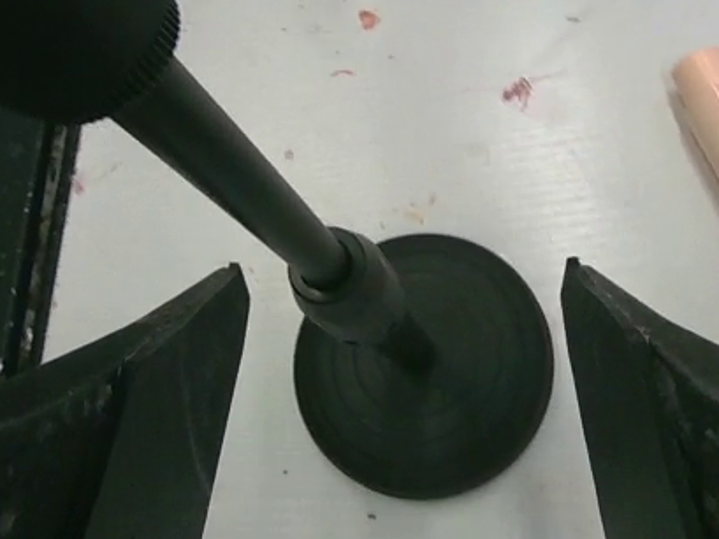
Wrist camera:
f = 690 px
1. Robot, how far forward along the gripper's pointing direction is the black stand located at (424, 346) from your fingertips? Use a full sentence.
Only counting the approach direction, the black stand located at (424, 346) is forward of the fingertip plane by 50 mm.
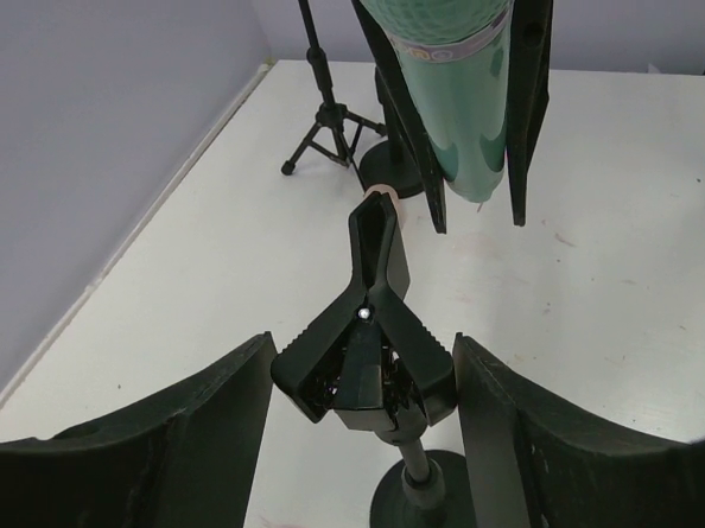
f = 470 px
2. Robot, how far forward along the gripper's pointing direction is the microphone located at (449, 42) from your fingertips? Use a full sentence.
Only counting the approach direction, the microphone located at (449, 42) is forward of the fingertip plane by 39 mm.
